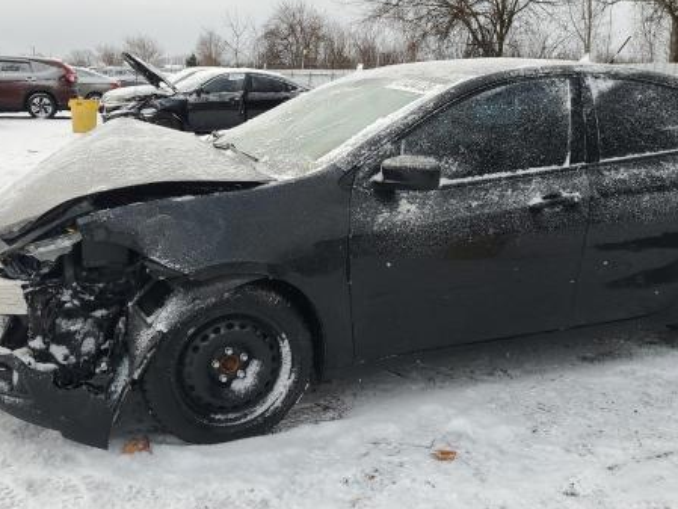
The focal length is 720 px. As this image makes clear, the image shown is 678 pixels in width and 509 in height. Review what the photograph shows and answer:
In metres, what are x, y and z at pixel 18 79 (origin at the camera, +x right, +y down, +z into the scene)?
(-7.95, -4.36, 18.50)

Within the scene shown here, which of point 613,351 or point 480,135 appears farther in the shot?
point 613,351

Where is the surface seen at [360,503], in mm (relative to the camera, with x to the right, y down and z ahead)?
(75, 879, 2552)

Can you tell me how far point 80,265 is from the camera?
2859 millimetres

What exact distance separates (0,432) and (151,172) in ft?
4.02

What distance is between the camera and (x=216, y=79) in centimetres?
1246

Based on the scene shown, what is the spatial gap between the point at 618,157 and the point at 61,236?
254cm

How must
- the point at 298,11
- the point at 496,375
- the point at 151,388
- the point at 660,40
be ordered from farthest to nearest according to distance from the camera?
the point at 298,11
the point at 660,40
the point at 496,375
the point at 151,388

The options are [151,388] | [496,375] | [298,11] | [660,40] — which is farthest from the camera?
[298,11]

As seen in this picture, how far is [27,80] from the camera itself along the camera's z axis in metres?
18.6

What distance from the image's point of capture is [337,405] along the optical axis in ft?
10.8

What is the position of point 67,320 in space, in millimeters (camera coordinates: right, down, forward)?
(-1024, 251, 2791)

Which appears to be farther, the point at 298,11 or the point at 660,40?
the point at 298,11

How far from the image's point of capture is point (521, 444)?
294cm

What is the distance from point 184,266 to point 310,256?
493 mm

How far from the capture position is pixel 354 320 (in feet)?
9.98

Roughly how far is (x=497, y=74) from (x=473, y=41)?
21.5 meters

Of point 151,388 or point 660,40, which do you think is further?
point 660,40

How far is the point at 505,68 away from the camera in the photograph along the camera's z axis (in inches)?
134

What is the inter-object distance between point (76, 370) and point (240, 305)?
0.65m

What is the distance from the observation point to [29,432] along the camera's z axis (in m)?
3.01

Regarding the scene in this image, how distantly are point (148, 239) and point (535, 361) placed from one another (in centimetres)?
212

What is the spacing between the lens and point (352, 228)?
297 centimetres
